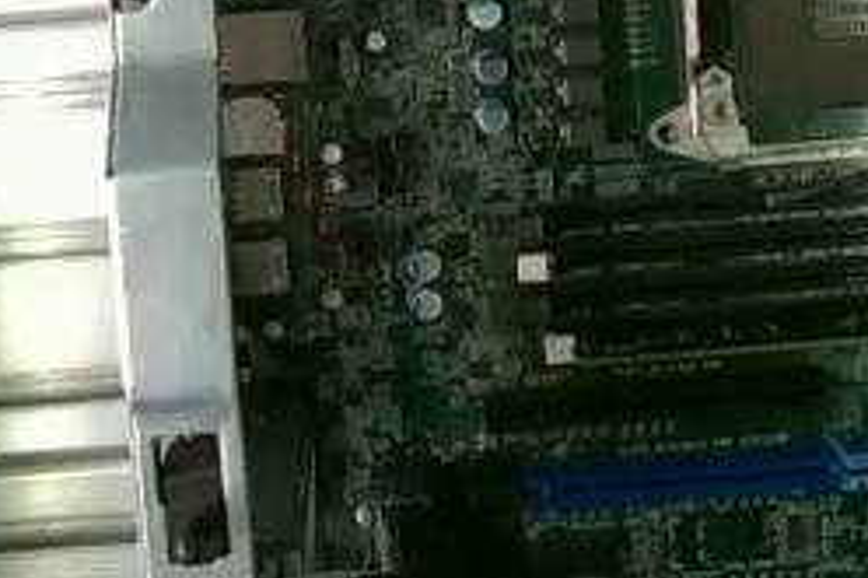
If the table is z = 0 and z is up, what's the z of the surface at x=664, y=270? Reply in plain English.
Its height is 1.9 cm.

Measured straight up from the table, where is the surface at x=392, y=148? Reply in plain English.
Its height is 2.1 cm.

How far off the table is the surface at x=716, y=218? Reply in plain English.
It's 1.8 cm up.

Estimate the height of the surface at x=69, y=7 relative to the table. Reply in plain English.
It's 0.0 cm up.

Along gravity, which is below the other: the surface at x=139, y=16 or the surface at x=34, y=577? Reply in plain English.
It's the surface at x=34, y=577.

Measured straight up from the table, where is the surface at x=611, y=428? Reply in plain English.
It's 1.7 cm up.

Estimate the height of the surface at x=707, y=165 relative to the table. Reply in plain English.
Its height is 1.7 cm.

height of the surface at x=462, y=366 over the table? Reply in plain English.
It's 1.6 cm up.

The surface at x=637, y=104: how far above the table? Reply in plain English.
It's 1.6 cm up.

